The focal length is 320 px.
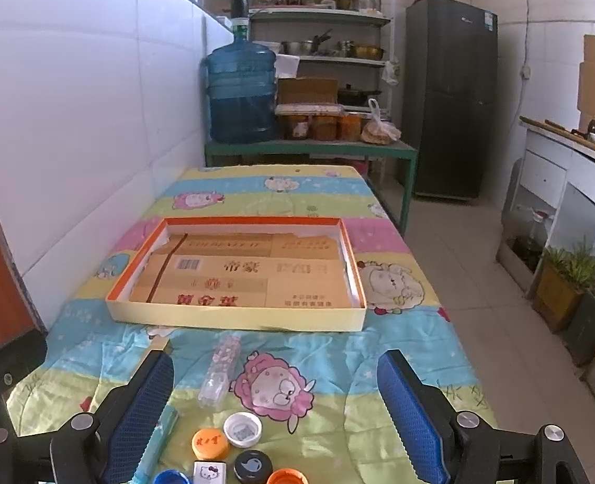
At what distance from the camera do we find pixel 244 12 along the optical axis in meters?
0.983

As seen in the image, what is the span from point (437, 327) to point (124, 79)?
0.679 m

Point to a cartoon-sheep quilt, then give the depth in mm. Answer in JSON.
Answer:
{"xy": [354, 403], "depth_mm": 264}

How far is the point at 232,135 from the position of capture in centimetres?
117.9

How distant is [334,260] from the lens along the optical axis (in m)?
0.466

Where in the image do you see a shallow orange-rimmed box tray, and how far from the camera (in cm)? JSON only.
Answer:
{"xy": [232, 321], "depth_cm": 33.5}

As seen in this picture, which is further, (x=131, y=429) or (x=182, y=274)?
(x=182, y=274)

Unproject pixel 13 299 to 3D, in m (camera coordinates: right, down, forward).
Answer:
(-0.333, 0.060, 0.267)

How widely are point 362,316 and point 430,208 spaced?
1966mm

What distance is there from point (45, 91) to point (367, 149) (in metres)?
1.064

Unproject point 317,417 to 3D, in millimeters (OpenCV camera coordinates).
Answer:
(19, 151, 249)

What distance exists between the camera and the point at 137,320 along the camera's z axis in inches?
13.25

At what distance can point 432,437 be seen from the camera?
0.215 ft

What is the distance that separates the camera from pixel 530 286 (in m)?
1.178

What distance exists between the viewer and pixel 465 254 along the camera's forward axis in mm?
1565

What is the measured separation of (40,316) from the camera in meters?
0.310

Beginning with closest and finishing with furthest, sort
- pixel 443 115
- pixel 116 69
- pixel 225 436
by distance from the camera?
pixel 225 436 < pixel 116 69 < pixel 443 115

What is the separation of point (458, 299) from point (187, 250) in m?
1.157

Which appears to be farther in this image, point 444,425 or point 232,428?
point 232,428

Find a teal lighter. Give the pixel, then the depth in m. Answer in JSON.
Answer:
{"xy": [158, 444], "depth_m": 0.207}

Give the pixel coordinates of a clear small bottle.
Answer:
(221, 371)
